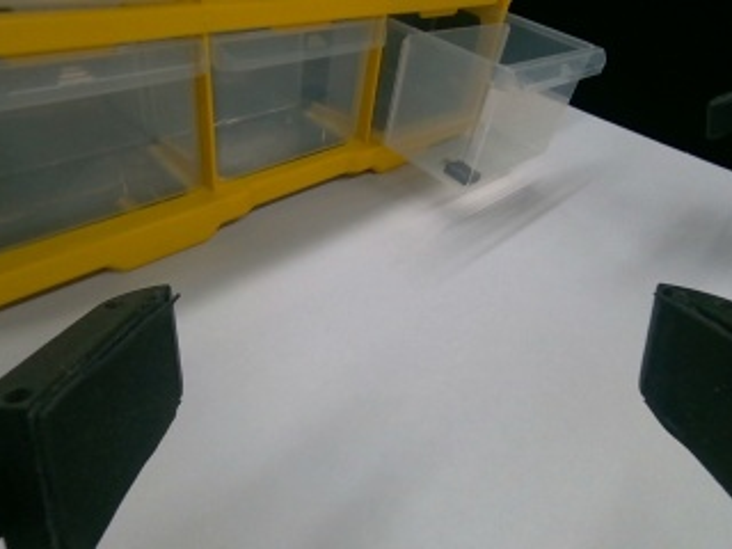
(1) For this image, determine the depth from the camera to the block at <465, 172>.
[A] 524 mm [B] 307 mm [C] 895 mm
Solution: B
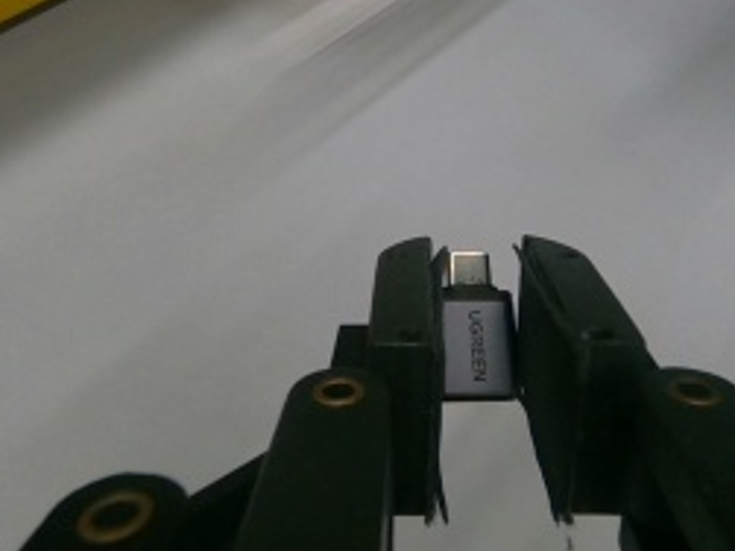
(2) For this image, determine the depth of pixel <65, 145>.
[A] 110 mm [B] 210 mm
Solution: B
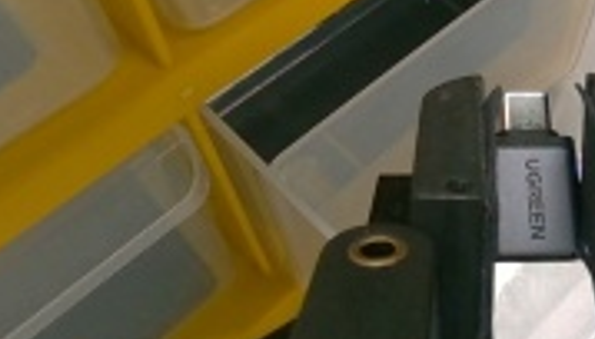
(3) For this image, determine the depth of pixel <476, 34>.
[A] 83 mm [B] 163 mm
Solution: B
